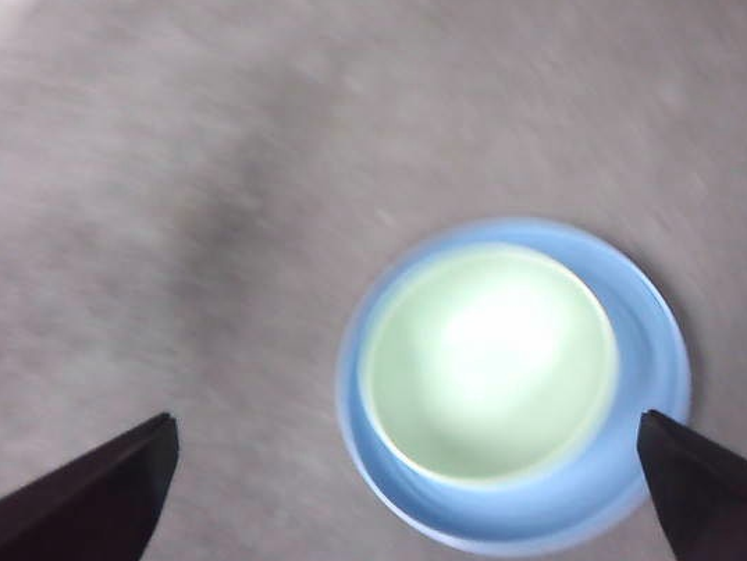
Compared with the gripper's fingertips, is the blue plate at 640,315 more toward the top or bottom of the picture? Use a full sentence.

The blue plate at 640,315 is closer to the top edge than the gripper's fingertips.

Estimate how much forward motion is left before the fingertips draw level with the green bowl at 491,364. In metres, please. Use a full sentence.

In the gripper's forward direction, the gap from the tips to the green bowl at 491,364 measures 0.247 metres.

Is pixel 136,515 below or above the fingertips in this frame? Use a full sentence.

In the frame, pixel 136,515 is below the fingertips.

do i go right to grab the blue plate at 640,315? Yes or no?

Yes.

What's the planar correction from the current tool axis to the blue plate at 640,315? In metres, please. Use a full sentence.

In the tool frame, pointing the fingers straight at the blue plate at 640,315 calls for a shift of 0.136 metres to the right and 0.080 metres down.

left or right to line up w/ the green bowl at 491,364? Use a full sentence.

To line up with the green bowl at 491,364, the gripper must shift right.

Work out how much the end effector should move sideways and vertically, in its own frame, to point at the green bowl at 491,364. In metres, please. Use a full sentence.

The sideways and vertical offset from the gripper's axis to the green bowl at 491,364 is 0.053 metres to the right and 0.120 metres down.

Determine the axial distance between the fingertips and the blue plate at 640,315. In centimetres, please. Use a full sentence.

The forward distance from the fingertips along the tool axis to the blue plate at 640,315 is 23.3 centimetres.

